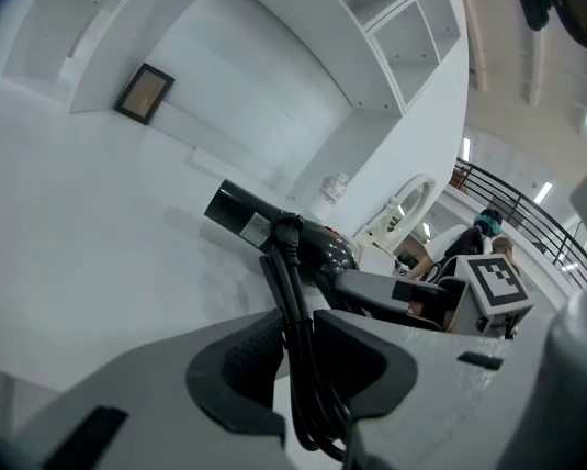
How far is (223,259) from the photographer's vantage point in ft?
0.609

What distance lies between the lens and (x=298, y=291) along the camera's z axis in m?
0.115

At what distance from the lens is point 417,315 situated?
10.9 centimetres

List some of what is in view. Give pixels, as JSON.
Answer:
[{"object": "looped cord", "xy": [300, 314]}]

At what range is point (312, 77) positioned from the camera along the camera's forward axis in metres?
0.450

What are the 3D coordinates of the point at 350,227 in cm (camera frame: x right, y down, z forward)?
(39.9, -4.9, 112.2)

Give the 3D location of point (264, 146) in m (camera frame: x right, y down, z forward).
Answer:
(-0.105, -0.324, 0.559)

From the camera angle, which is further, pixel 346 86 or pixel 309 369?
pixel 346 86

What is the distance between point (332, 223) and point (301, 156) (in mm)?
492

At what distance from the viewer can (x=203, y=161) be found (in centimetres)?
39.2

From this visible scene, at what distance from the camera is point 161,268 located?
4.77 inches

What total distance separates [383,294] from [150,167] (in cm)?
36.4

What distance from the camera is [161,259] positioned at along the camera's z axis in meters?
0.127

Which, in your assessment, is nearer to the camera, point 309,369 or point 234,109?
point 309,369

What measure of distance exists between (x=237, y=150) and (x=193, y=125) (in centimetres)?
16.5

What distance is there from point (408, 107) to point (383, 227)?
3.189ft

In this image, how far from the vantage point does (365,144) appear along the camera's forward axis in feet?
1.620
